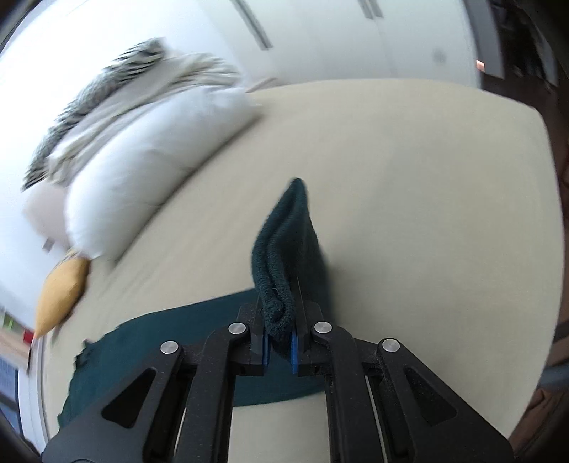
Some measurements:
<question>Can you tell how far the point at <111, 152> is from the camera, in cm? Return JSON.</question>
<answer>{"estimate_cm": 33.4}</answer>
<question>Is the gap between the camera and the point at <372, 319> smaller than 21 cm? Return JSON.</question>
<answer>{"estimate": true}</answer>
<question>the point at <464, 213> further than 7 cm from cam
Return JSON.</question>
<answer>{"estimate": true}</answer>
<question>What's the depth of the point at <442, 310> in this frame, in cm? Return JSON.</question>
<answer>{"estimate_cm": 13.3}</answer>
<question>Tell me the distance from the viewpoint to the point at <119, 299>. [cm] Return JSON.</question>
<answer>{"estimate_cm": 33.7}</answer>
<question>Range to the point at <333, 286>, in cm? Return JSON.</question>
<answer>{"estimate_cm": 19.4}</answer>
